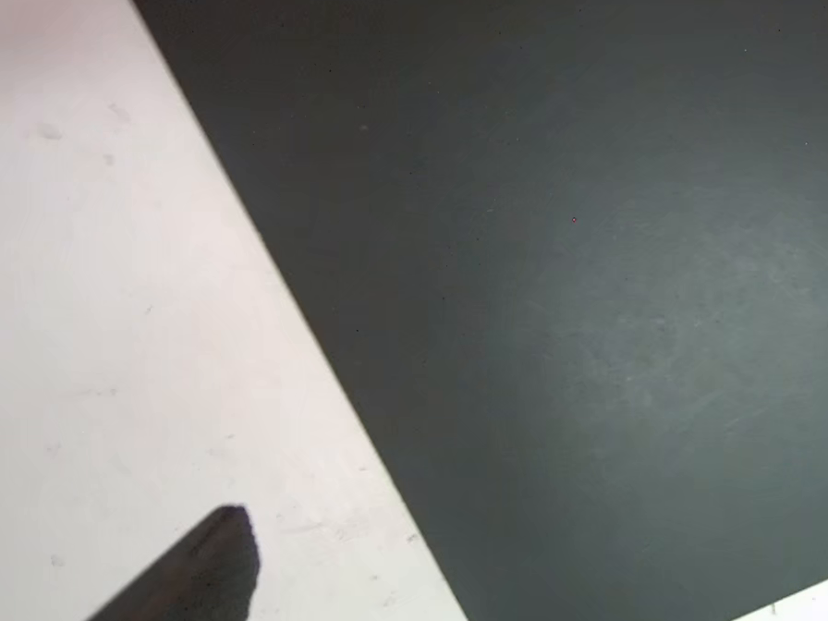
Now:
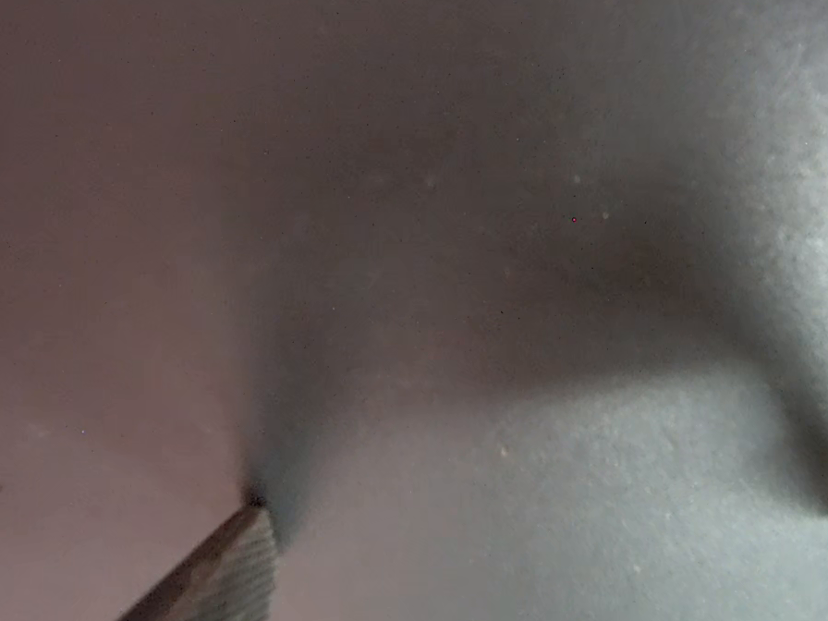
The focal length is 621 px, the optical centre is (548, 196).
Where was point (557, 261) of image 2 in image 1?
[655, 124]
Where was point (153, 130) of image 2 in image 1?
[502, 53]
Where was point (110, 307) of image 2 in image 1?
[458, 137]
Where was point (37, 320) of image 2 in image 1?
[424, 142]
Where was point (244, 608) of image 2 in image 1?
on the gripper
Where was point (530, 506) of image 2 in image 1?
[629, 271]
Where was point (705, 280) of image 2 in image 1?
[717, 138]
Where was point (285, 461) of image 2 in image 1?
[514, 234]
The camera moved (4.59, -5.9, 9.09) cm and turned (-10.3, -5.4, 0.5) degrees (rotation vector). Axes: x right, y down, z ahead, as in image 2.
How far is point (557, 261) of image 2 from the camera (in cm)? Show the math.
Same point in image 1: (655, 124)
Lens distortion: small
Without the rotation = (655, 124) rotated by (10.3, 5.4, -0.5) degrees = (721, 3)
Shift in y = 3 - 261 = -258 px
Pixels from centre = 3 - 196 = -193 px
Depth = (focal length · move down - pixels from centre · move ahead) / shift = (621 · (-5.9) - (-193) · 9.09) / (-258) = (-3663.9 - (-1754.37)) / (-258) = -1909.53 / (-258) = 7.4 cm
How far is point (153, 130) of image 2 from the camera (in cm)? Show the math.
Same point in image 1: (502, 53)
Lens distortion: small, but non-square pixels can throw off triangulation
Estimated depth ≈ 6.8 cm
